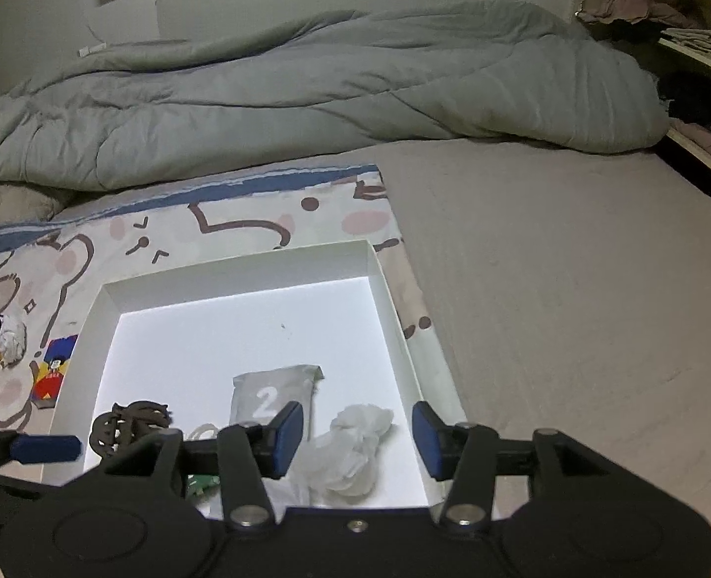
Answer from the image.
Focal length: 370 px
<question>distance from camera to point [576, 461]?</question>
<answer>approx. 7.0 centimeters</answer>
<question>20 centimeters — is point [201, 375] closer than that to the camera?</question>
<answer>no</answer>
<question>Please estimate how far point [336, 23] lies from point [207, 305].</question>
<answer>approx. 88.9 centimeters</answer>
